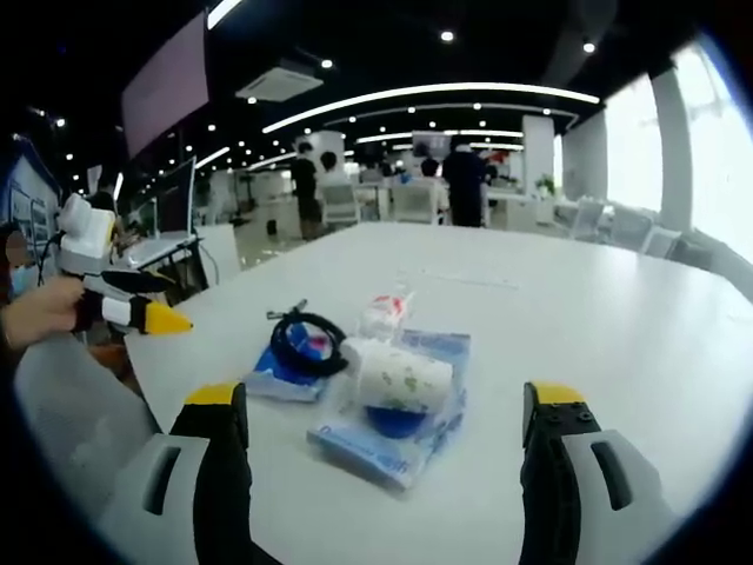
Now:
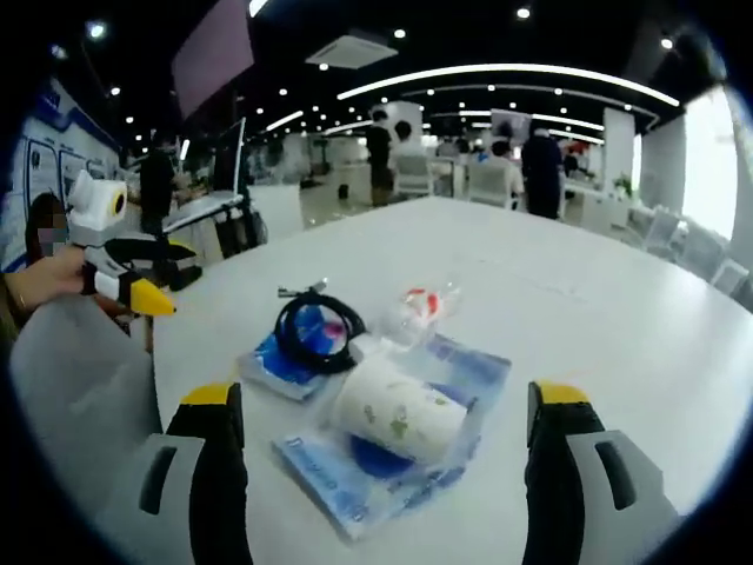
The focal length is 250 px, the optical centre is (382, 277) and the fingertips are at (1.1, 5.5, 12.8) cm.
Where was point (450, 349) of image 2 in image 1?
[419, 337]
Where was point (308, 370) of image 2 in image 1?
[310, 375]
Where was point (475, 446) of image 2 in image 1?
[464, 397]
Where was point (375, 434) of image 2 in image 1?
[394, 395]
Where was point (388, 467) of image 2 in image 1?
[406, 426]
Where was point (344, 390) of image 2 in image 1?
[362, 366]
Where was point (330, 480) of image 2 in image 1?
[367, 449]
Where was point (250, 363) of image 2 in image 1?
[257, 379]
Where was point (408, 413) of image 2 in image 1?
[414, 371]
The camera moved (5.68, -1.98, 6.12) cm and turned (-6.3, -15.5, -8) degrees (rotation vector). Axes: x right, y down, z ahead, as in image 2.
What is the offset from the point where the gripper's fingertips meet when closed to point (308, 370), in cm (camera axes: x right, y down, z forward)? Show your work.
Same point in image 1: (310, 375)
Lens distortion: small
Corrected for the turn = (310, 375) rotated by (6.3, 15.5, 8) degrees = (371, 335)
Shift in x = 371 − 308 = 63 px
Pixels from centre = 371 − 382 = -11 px
Depth = (focal length × move right − pixels from centre × move ahead) / shift = (250 × 5.68 − (-11) × 6.12) / 63 = (1420 − (-67.32)) / 63 = 1487.32 / 63 = 23.6 cm
Right of the camera ≈ -7.6 cm
Down from the camera ≈ 9.6 cm
Offset = (right, down, depth) − fingertips = (-7.6, 9.6, 23.6) − (1.1, 5.5, 12.8) = (-8.7, 4.1, 10.8) cm
Would closing now pinch that exact spot? no
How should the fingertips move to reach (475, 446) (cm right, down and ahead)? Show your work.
Same point in image 1: (464, 397)
Lens distortion: too large to triangulate
Estimated depth ≈ 16.0 cm
Right of the camera ≈ 7.6 cm
Down from the camera ≈ 13.9 cm
Offset = (right, down, depth) − fingertips = (7.6, 13.9, 16.0) − (1.1, 5.5, 12.8) = (6.5, 8.4, 3.2) cm
Would closing now pinch that exact spot? no
